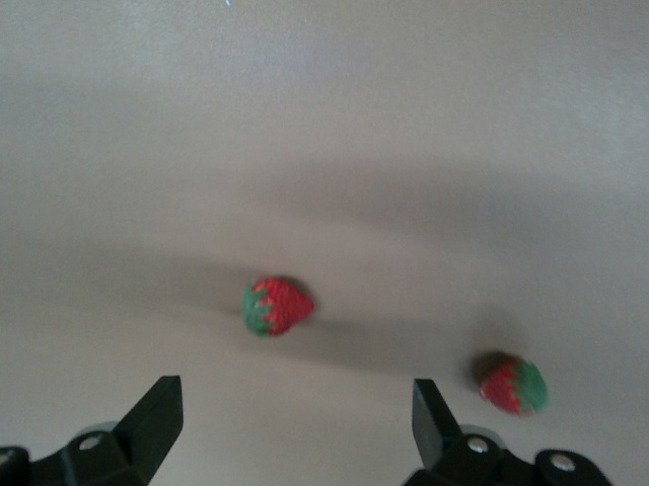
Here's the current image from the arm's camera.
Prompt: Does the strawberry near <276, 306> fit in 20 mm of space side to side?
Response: No

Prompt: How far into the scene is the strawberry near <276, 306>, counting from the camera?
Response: Around 8.0 in

